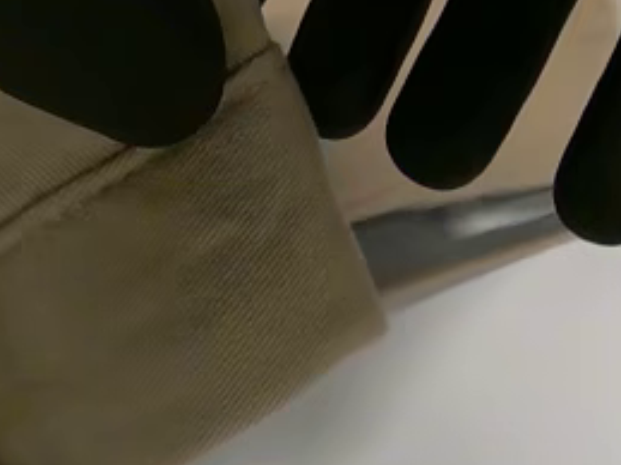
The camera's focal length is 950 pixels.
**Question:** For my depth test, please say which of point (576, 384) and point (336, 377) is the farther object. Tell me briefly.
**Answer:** Farther: point (576, 384)

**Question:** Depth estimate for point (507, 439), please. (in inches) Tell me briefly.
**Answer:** It's roughly 10.0 inches from the lens.

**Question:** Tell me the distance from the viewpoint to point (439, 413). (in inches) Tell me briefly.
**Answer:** 9.7 inches, roughly.

